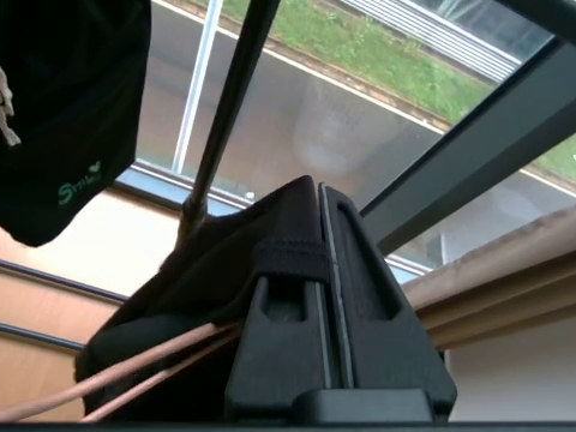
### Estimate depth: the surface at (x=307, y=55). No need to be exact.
about 92 cm

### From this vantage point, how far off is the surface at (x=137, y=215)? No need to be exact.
about 131 cm

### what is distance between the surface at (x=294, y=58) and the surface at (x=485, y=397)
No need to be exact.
about 113 cm

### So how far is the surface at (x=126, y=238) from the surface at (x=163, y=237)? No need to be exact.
about 12 cm

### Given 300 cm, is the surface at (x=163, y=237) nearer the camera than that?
yes

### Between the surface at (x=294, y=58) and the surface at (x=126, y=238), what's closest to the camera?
the surface at (x=294, y=58)

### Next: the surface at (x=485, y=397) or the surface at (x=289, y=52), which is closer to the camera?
the surface at (x=289, y=52)

